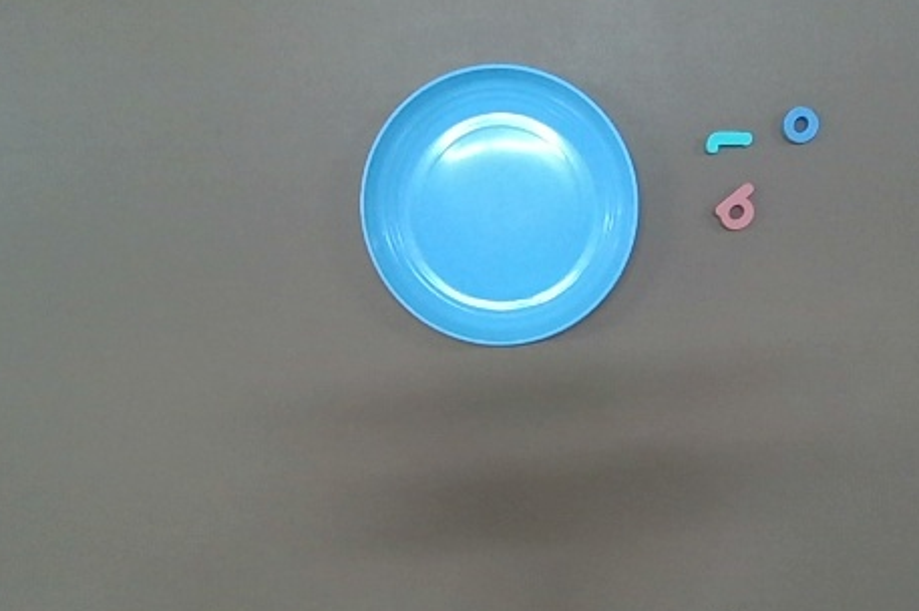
(1) Tell me the distance from the viewpoint to the blue plate. Answer in a sentence.
Solution: The camera's distance to the blue plate comes out to 0.569 metres.
(2) Give me the width of the blue plate, please. Answer in a sentence.
Solution: The real-world width of the blue plate is close to 0.196 metres.
